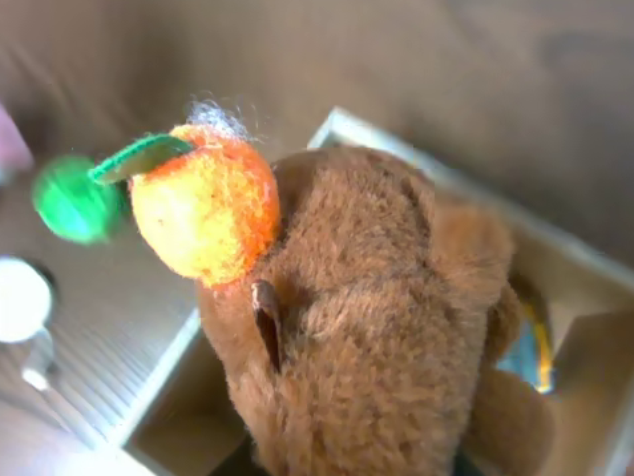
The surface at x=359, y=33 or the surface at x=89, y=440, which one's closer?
the surface at x=89, y=440
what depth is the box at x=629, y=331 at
approximately 20.2 cm
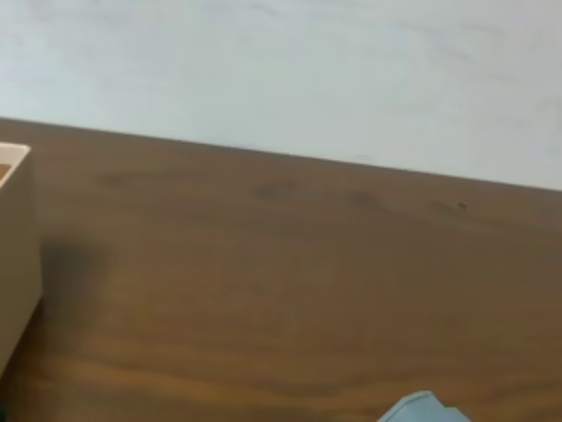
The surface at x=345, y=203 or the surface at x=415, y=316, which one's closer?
the surface at x=415, y=316
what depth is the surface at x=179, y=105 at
approximately 59.2 cm
